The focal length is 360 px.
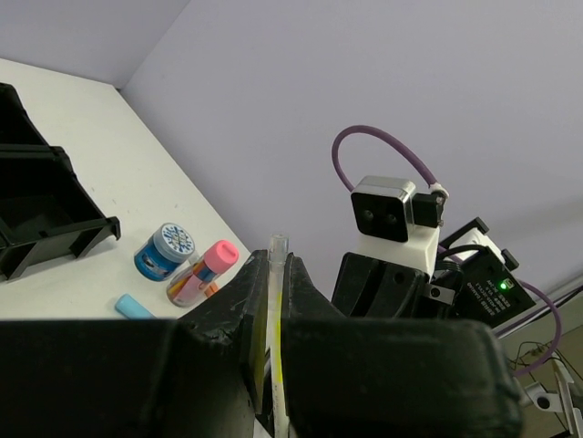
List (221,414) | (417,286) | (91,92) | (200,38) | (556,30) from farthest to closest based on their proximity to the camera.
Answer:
(200,38) → (91,92) → (556,30) → (417,286) → (221,414)

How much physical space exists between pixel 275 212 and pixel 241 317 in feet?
2.54

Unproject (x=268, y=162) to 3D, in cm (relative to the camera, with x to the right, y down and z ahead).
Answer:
(-5.4, -13.8, 83.5)

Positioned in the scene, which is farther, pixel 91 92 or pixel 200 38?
pixel 200 38

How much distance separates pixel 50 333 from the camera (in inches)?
1.30

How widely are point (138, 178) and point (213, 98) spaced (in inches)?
11.02

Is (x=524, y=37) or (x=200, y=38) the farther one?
(x=200, y=38)

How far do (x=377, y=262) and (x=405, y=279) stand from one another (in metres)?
0.03

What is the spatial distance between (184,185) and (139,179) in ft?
0.42

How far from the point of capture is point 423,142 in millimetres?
734

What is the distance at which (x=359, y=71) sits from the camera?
744 mm

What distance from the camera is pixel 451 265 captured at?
0.29m

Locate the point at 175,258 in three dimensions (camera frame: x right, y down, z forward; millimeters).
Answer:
(-172, 54, 530)

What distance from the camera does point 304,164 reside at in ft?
2.67

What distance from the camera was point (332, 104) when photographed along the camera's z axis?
2.531 ft

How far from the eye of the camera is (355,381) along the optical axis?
0.03 metres

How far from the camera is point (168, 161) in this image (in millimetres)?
832

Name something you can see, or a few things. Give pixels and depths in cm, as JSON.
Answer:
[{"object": "light blue marker", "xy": [137, 307], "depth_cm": 47.4}]
